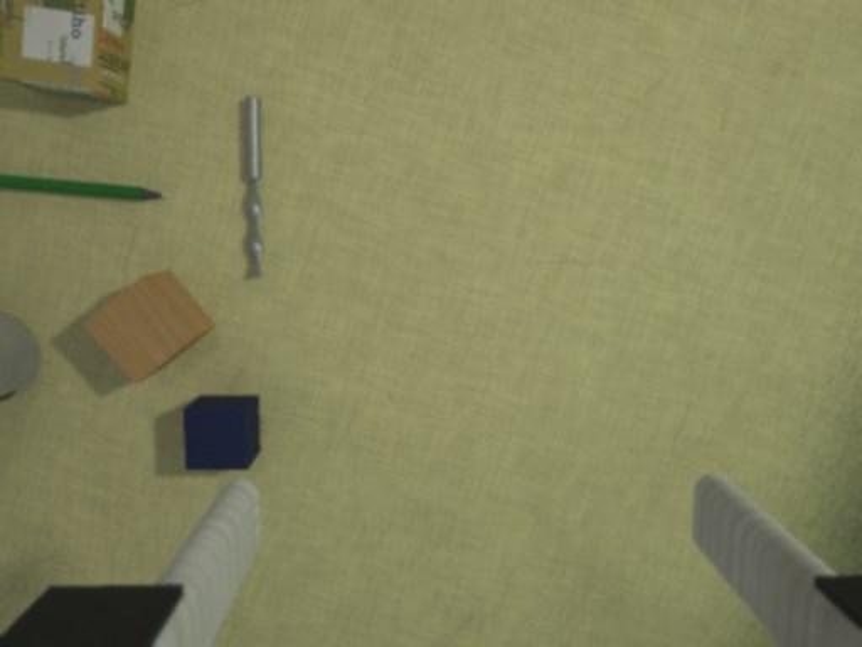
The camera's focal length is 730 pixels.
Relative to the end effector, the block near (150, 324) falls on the left.
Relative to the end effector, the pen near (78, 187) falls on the left.
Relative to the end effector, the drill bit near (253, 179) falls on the left.
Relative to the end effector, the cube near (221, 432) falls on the left.
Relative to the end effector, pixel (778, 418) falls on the right.
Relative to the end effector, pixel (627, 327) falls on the right.
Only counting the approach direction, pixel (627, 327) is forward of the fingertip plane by 29 cm.
